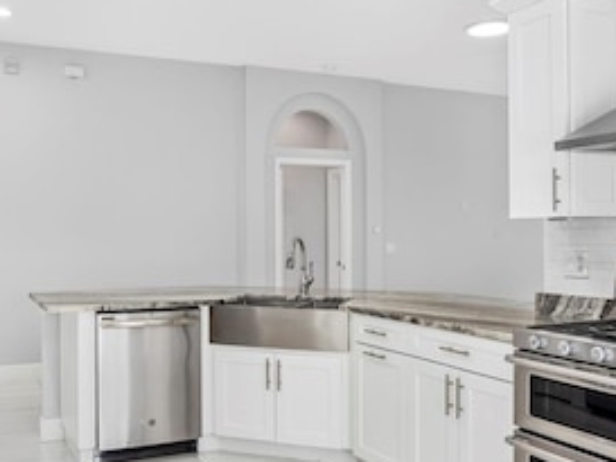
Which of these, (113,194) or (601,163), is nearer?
(601,163)

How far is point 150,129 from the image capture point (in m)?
6.76

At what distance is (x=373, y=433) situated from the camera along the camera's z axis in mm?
3615

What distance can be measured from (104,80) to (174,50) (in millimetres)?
687

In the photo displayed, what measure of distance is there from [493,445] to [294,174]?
615 cm

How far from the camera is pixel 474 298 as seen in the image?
4148 millimetres

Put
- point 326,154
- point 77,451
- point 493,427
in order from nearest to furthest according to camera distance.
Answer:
1. point 493,427
2. point 77,451
3. point 326,154

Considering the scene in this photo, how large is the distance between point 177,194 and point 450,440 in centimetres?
440

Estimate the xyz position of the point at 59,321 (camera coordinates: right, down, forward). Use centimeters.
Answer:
(-148, 54, 425)

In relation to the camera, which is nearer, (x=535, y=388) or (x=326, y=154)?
(x=535, y=388)

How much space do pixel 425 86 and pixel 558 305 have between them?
5367mm

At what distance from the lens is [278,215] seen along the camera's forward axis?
7500 mm

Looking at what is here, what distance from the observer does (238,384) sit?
405 cm

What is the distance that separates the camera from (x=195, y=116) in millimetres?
7002

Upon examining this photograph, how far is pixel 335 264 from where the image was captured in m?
8.51

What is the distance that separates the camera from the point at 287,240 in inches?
327

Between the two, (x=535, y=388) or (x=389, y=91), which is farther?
(x=389, y=91)

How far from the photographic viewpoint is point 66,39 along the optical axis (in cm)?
605

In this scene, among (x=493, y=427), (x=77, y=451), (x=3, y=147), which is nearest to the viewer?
(x=493, y=427)

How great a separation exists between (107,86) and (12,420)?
124 inches

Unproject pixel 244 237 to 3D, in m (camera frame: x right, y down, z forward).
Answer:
(-0.63, 0.07, 7.18)

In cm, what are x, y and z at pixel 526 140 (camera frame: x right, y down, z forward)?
(90, -37, 316)

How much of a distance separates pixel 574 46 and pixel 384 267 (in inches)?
209
